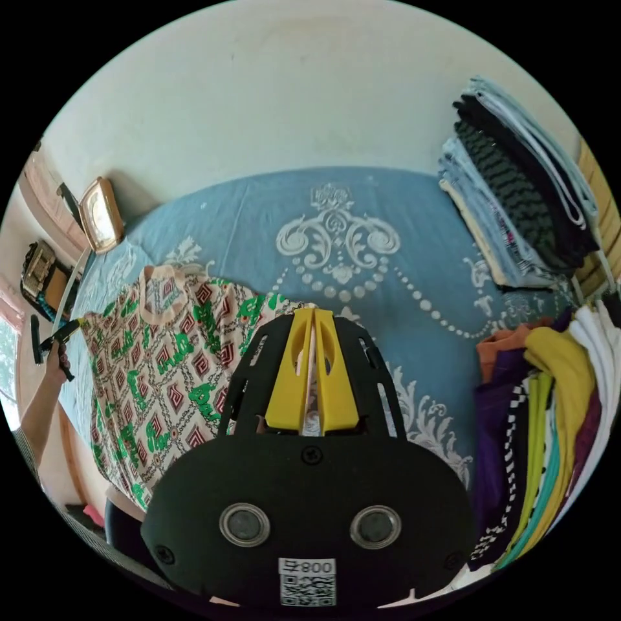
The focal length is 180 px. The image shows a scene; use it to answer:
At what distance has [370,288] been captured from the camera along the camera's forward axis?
0.273 m

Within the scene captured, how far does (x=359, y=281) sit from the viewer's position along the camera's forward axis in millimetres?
279

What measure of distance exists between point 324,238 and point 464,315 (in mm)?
284

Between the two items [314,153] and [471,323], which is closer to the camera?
[471,323]

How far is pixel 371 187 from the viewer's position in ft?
1.237

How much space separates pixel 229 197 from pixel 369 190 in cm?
38.7

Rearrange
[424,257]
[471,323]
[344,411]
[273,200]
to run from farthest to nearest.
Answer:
[273,200] → [424,257] → [471,323] → [344,411]

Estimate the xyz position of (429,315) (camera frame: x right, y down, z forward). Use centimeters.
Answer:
(18.3, 0.0, 24.5)

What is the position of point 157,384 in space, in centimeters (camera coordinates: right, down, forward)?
(-28.6, 12.9, 25.0)

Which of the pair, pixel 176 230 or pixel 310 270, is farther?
pixel 176 230

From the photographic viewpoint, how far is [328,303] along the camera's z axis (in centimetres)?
27.0

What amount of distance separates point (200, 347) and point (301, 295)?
0.186 metres

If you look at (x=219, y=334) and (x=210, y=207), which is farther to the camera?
(x=210, y=207)

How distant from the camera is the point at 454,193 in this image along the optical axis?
30.0cm

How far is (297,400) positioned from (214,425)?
9.33 inches

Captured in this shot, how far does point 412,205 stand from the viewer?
1.118 ft

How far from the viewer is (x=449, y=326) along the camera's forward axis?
233 millimetres

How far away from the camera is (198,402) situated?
0.229 metres

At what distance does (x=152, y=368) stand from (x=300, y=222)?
0.421 meters

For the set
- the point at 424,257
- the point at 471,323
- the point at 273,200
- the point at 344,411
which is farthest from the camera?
the point at 273,200

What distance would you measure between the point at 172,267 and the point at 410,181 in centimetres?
65.6

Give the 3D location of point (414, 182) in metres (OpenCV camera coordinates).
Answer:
(0.289, -0.371, 0.378)

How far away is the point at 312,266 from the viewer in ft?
0.989
